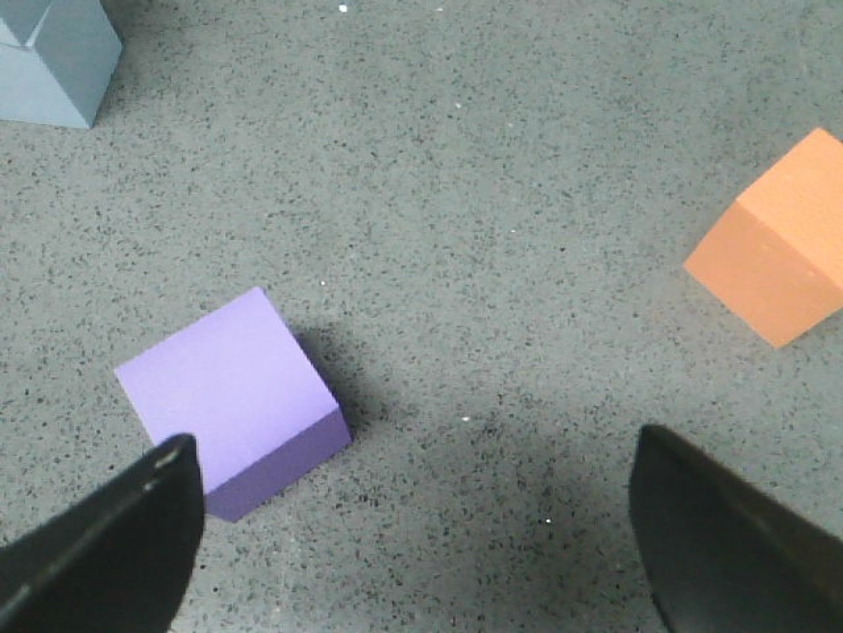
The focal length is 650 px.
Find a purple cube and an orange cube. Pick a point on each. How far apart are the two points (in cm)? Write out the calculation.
Purple cube: at (231, 396), depth ≈ 23.8 cm
Orange cube: at (777, 244), depth ≈ 27.1 cm
Gap across the image ≈ 22.5 cm
Depth gap = 27.1 − 23.8 = 3.3 cm
Distance = √(gap across the image² + depth gap²) = √(22.5² + 3.3²) = 22.7 cm
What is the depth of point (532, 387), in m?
0.301
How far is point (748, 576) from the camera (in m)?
0.081
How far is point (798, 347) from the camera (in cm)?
31.1
